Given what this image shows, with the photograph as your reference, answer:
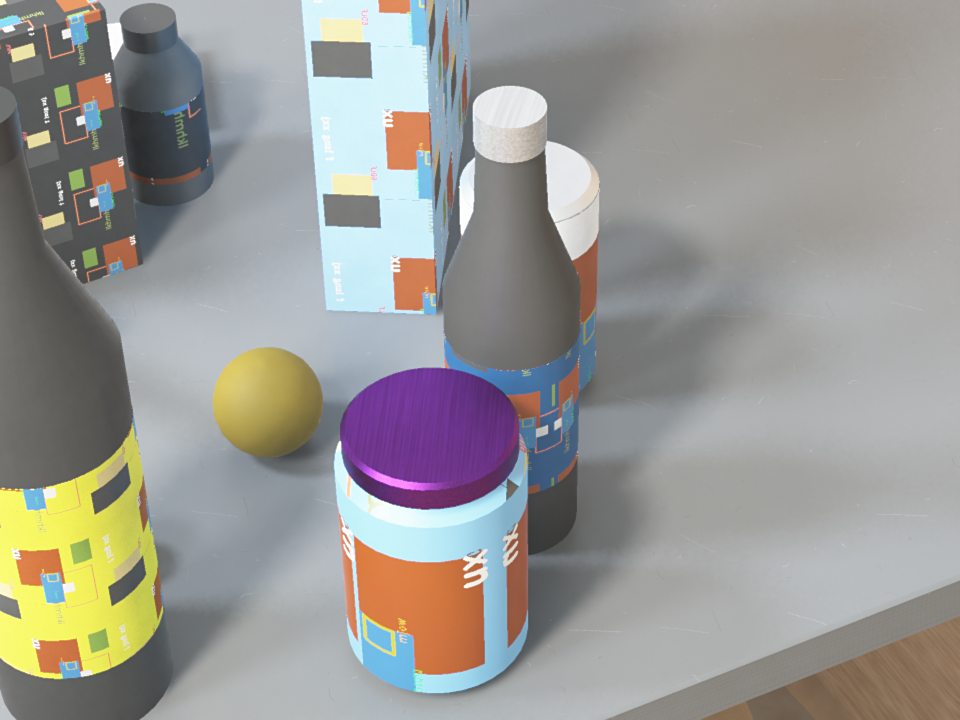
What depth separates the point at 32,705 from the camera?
36.83 inches

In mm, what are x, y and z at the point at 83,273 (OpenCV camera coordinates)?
(-211, -46, 1173)

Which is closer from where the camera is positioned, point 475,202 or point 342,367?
point 475,202

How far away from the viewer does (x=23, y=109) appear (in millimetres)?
1095

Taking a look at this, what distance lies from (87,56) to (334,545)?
277mm

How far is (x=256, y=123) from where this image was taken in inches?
50.72

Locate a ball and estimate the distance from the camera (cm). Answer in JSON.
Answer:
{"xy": [267, 402], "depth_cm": 103.9}

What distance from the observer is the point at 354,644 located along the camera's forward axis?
967mm

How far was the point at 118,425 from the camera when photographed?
0.86 metres

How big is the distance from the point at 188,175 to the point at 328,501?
25.6cm

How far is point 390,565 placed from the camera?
0.91 m

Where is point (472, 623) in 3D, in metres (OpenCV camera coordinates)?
(-0.003, 0.111, 0.929)

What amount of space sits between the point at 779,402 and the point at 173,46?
376 millimetres

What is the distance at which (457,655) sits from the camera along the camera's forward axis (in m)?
0.94

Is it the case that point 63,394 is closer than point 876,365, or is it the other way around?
point 63,394

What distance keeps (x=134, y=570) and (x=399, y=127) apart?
28.3 centimetres

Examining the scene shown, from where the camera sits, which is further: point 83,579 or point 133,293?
point 133,293

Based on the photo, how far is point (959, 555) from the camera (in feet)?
3.34
